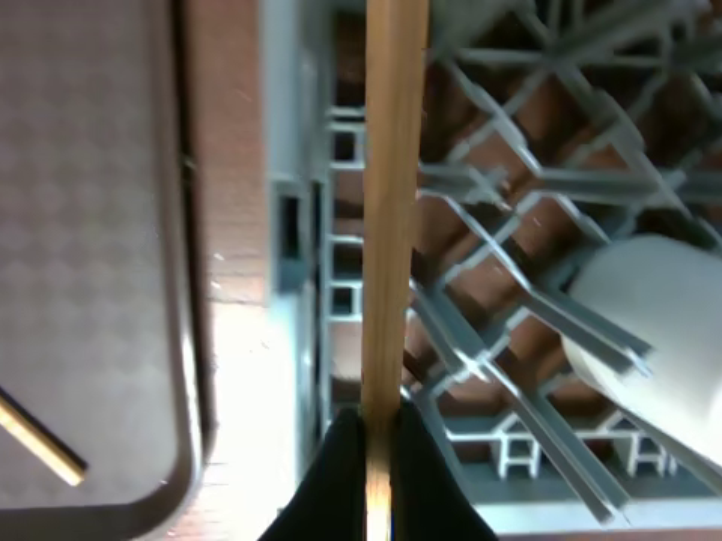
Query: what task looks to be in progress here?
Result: The gripper is moving a wooden stick-like utensil at the dish rack, either putting it in or taking it out.
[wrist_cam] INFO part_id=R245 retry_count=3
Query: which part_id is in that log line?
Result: R245
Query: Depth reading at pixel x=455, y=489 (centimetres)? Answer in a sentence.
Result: The z-distance from the camera to pixel x=455, y=489 is 6.6 cm.
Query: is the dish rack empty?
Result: no, something's in it
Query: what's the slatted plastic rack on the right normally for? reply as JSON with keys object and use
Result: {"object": "dish rack", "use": "holding washed dishes while they drain and dry"}
